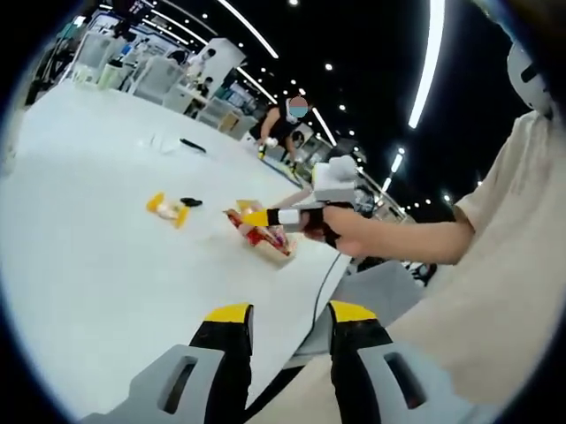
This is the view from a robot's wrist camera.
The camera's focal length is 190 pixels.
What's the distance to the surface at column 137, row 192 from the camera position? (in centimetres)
approx. 26.4 cm

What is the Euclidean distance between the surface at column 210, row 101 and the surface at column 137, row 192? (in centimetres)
approx. 300.7 cm

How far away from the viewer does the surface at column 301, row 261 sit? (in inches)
approx. 20.7 in

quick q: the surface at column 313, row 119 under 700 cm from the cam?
yes

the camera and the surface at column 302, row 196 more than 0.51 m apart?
no

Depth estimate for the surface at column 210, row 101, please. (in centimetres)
approx. 244.8 cm

